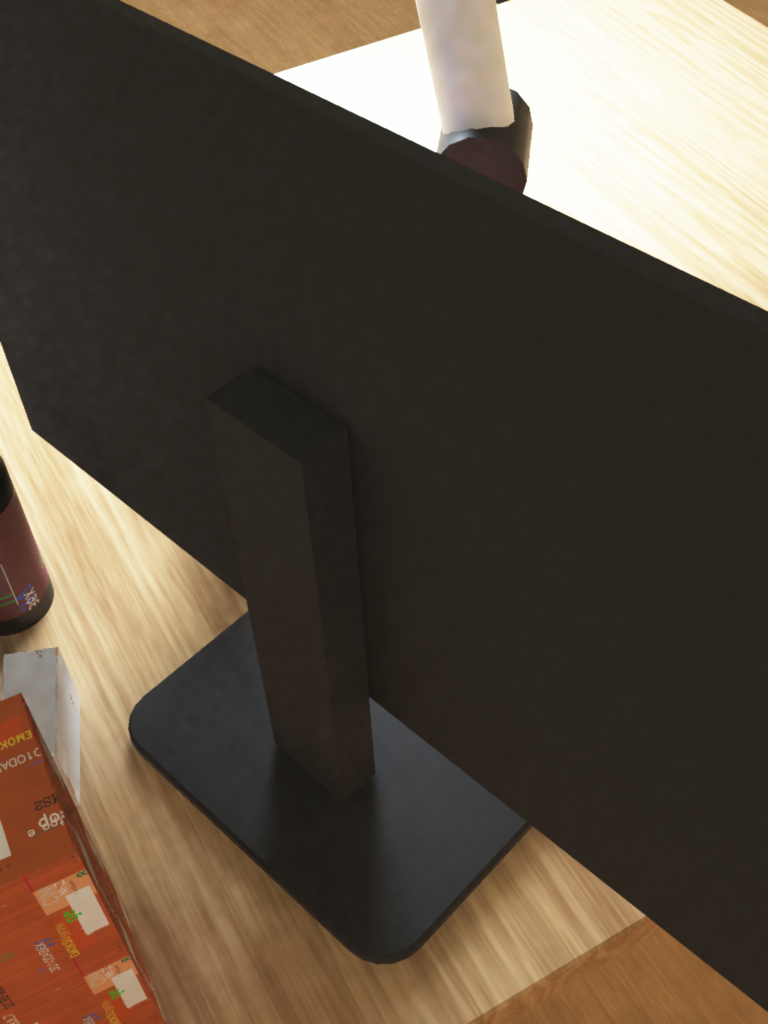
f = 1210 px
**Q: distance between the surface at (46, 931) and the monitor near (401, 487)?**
9 inches.

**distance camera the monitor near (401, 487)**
19 inches.

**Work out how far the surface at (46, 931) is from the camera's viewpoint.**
18 inches.

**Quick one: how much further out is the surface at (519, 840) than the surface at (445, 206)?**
12 inches.

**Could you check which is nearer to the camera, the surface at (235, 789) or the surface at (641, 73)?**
The surface at (235, 789).

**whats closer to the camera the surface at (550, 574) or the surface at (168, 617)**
The surface at (550, 574).

